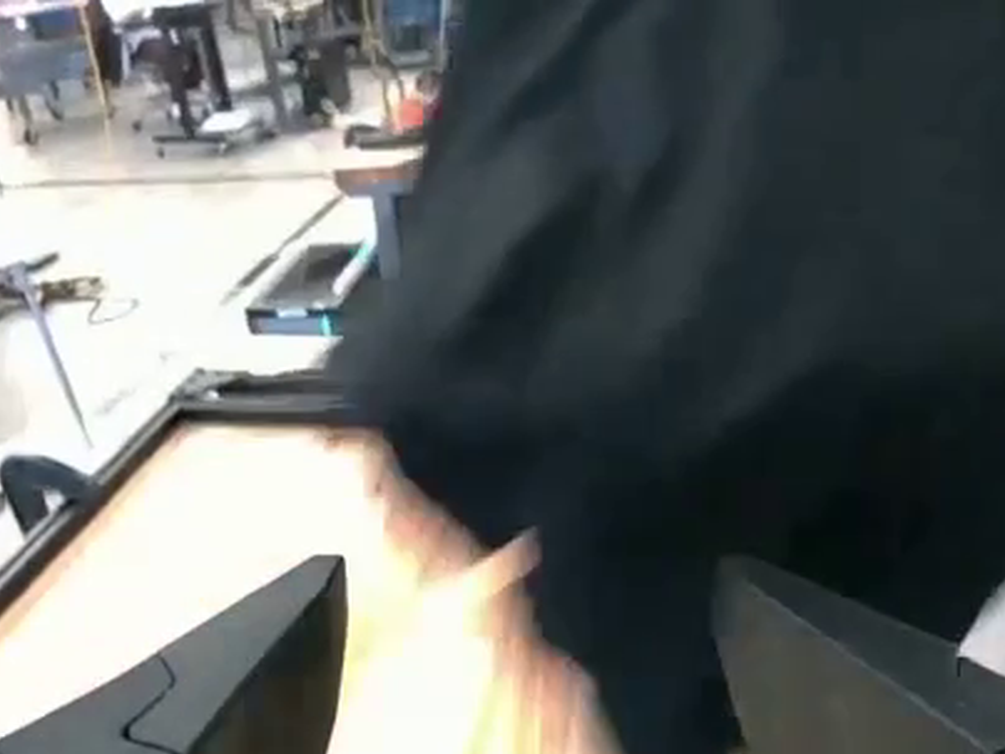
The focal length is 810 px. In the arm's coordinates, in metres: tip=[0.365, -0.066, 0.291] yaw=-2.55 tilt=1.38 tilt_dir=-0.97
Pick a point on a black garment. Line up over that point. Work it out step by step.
Black garment: at (829, 247)
Where the gripper would land: below the picture
Offset right in the picture ≈ 0.037 m
Offset up in the picture ≈ 0.012 m
Picture right, in the arm's axes = (cos(yaw), sin(yaw)) = (cos(-2.55), sin(-2.55)) = (-0.830, -0.558)
Picture up, in the arm's axes = (-sin(yaw), cos(yaw)) = (0.558, -0.830)
Move = offset right × picture right + offset up × picture up = 0.037 × (-0.830, -0.558) + 0.012 × (0.558, -0.830) = (-0.024, -0.031) m
Goal = tip + move = (0.365, -0.066) + (-0.024, -0.031) = (0.341, -0.097) m
Length of the move = √((-0.024)² + (-0.031)²) = 0.039 m
Lined up before the move (within 0.02 m)? 0.039 ≥ 0.02, so no
